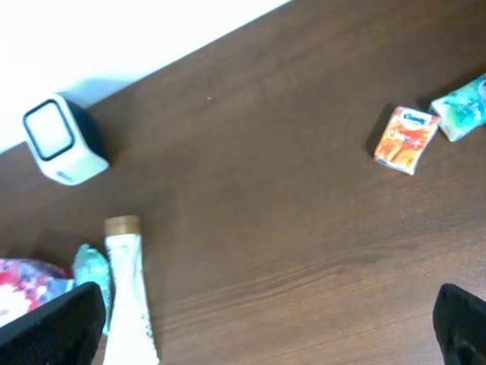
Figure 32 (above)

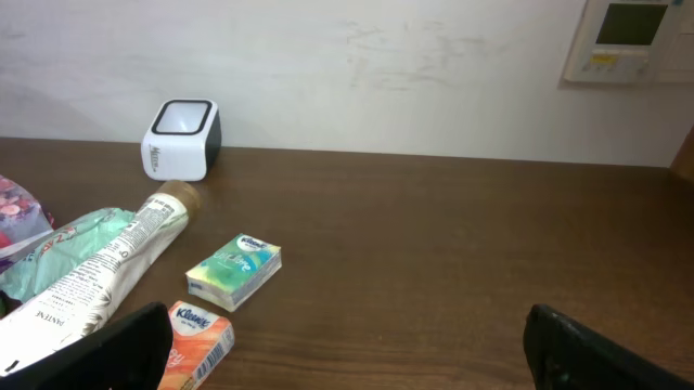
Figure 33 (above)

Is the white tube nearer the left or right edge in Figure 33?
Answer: left
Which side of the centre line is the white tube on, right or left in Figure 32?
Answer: left
